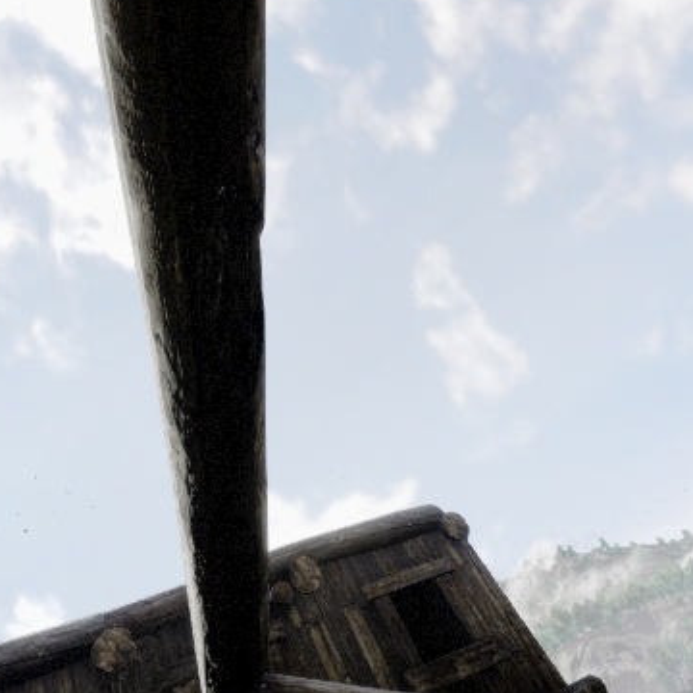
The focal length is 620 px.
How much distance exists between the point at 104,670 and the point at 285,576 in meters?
2.09

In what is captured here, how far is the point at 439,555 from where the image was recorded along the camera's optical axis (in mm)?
8111

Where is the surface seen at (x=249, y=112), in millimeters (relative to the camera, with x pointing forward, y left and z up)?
(1888, 278, 685)

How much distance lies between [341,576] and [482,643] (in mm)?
1889

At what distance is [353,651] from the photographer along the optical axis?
6901 millimetres

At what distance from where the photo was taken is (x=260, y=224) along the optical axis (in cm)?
224

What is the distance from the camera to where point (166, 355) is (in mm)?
2325

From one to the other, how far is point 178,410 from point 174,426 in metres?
0.12

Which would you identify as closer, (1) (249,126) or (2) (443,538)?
(1) (249,126)

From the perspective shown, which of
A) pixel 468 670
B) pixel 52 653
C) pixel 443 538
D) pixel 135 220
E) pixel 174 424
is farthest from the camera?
pixel 443 538

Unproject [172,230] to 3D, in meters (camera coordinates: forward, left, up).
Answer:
(1.98, 0.53, 0.35)

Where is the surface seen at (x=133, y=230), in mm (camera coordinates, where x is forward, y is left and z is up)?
(2055, 666, 364)

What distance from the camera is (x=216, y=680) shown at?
154 inches

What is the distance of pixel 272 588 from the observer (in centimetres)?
724

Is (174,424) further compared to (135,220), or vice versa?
(174,424)

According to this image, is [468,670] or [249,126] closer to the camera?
[249,126]

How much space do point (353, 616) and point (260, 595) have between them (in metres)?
4.15

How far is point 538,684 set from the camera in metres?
7.05

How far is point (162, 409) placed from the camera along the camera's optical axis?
2563mm

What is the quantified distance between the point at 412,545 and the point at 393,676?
5.80 feet

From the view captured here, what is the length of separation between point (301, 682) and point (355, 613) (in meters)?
3.35

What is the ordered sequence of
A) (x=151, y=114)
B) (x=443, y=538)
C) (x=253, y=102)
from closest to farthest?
(x=151, y=114)
(x=253, y=102)
(x=443, y=538)

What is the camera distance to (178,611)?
22.5 ft
